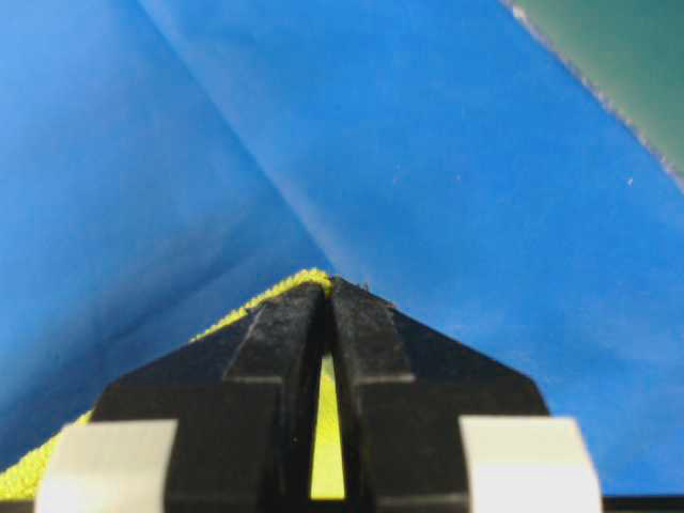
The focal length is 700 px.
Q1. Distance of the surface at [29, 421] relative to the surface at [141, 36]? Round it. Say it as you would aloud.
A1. Twenty-one centimetres

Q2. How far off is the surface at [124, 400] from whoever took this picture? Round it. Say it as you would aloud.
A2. Eight centimetres

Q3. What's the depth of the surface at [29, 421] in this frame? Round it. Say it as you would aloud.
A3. Thirty-two centimetres

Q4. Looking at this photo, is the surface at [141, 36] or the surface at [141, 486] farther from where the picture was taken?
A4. The surface at [141, 36]

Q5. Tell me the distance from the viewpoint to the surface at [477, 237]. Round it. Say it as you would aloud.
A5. Thirty-three centimetres

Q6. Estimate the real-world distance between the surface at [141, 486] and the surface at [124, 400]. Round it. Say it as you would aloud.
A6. One centimetre

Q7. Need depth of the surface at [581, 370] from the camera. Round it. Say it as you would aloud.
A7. Thirty-one centimetres

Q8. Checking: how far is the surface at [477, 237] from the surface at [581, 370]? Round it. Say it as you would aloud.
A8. Eight centimetres

